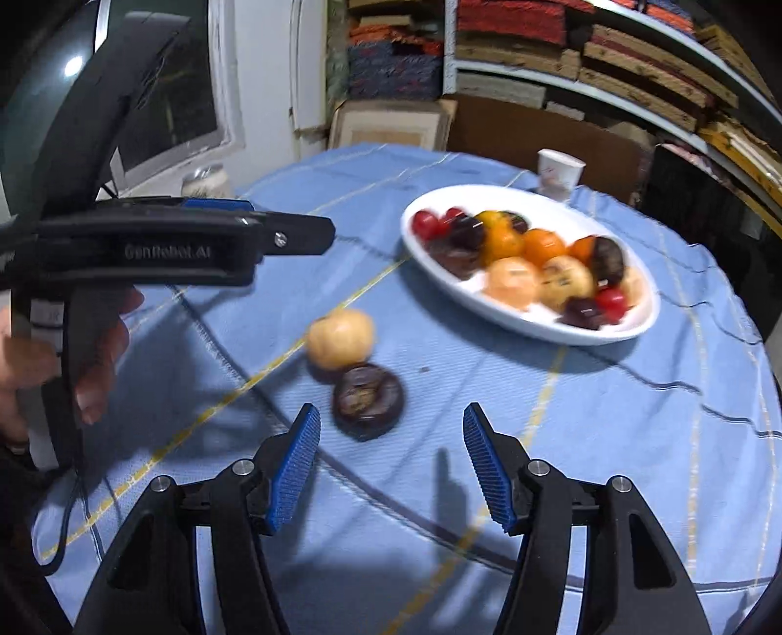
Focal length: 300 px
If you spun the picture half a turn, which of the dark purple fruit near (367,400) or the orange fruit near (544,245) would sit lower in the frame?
the orange fruit
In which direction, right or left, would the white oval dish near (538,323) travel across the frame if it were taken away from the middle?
right
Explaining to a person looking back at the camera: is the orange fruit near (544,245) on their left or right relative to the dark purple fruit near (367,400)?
left
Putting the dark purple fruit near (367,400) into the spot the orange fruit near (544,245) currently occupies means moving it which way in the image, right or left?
right
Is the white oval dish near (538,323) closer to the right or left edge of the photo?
right
